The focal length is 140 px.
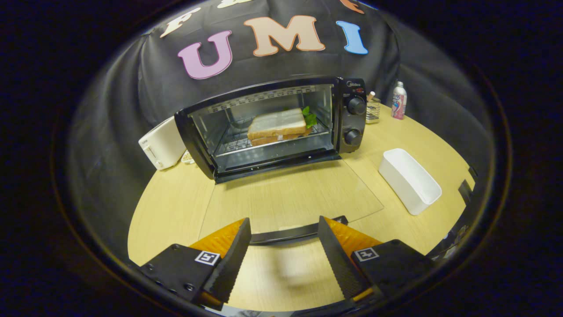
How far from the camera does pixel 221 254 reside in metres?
0.072

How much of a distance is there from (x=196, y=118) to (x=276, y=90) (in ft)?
0.499

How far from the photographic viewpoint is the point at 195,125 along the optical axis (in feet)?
0.695

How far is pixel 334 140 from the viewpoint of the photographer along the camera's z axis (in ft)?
0.899

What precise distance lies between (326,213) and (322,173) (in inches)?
4.32

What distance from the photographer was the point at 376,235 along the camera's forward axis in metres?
0.158

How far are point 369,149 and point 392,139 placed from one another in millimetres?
121

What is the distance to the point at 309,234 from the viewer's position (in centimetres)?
18.0

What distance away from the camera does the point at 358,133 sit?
26.1 cm

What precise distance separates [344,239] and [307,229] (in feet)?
0.343

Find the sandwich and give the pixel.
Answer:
(276,127)

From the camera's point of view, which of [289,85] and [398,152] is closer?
[289,85]

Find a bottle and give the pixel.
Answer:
(399,101)

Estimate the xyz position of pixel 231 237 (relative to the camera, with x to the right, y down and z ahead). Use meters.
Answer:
(-0.044, 0.069, 0.098)

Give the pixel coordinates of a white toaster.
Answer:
[162, 143]

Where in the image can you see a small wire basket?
(373, 110)

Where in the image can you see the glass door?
[290,193]

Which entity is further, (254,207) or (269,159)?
(269,159)

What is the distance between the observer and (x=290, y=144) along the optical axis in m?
0.307

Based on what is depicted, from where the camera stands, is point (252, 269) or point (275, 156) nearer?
point (252, 269)

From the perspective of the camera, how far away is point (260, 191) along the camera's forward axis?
0.284 m

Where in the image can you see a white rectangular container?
(409, 180)

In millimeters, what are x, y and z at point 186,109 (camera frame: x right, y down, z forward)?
(-163, -105, 182)
